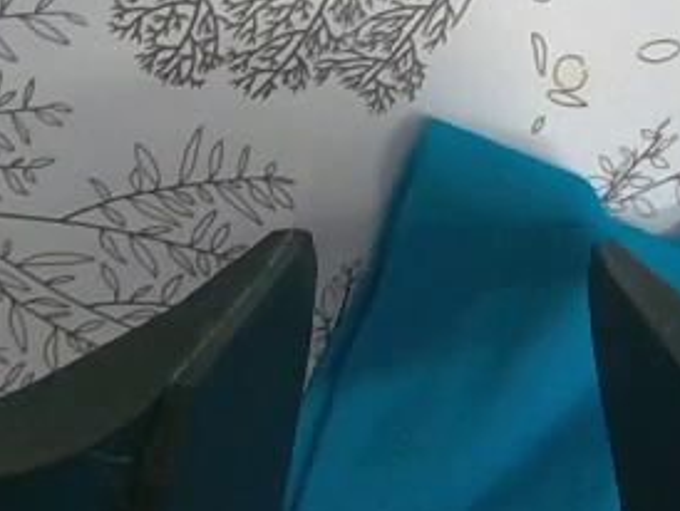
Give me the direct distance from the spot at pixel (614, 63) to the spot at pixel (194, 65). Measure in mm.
67mm
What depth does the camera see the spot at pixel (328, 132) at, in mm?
149mm
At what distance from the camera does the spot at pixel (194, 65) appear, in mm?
141mm
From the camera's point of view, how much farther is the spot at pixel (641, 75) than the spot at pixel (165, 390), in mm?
67mm
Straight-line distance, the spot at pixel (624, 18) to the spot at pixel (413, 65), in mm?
36mm
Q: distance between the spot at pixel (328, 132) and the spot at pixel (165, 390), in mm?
69mm
